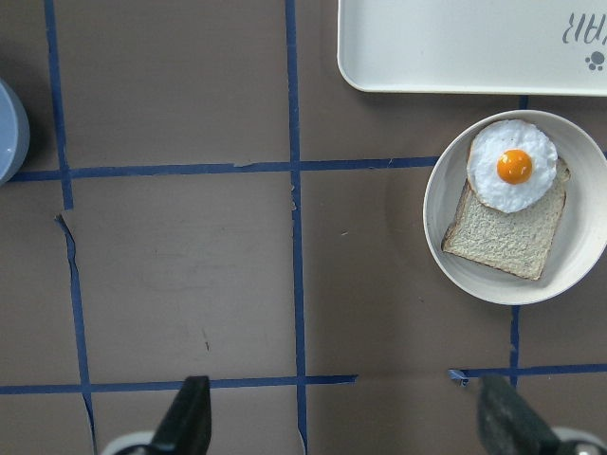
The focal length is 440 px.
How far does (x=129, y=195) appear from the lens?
0.465 metres

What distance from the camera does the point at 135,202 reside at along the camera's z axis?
0.466 metres

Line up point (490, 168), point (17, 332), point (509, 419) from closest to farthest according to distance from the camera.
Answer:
1. point (509, 419)
2. point (490, 168)
3. point (17, 332)

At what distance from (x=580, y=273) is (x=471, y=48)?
25.9 cm

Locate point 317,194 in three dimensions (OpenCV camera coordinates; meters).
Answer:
(0.012, -0.037, 0.469)

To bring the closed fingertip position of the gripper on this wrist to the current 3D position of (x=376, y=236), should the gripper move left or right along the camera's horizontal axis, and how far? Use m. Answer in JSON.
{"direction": "right", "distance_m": 0.063}

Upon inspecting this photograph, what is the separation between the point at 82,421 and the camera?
0.497 m

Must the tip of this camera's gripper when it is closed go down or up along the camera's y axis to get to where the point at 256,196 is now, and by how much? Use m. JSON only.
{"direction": "up", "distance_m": 0.092}

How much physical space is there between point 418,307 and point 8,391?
1.538 ft

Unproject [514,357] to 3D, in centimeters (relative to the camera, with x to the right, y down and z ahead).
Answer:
(23.6, 14.6, 49.7)

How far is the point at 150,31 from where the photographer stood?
0.445m

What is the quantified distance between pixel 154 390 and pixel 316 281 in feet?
0.724

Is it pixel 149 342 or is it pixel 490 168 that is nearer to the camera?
pixel 490 168

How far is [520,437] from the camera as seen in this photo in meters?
0.116

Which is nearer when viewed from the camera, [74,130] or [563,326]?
[74,130]

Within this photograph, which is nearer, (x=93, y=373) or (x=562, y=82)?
(x=562, y=82)

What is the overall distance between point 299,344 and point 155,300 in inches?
6.52

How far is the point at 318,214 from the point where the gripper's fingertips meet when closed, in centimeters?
32.0

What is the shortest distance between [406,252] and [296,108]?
0.193 m

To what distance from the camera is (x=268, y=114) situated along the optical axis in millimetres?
457

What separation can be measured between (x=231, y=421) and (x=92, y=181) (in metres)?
0.306

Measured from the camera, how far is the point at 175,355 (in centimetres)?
48.9

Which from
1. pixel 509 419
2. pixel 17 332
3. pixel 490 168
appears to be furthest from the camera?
pixel 17 332

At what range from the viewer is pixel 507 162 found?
1.424 feet

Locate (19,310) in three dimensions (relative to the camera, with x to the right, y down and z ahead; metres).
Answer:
(-0.313, 0.089, 0.479)

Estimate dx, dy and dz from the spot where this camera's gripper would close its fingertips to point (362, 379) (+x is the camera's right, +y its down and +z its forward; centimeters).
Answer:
(5.2, 11.2, 33.6)

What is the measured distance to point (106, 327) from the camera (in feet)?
1.586
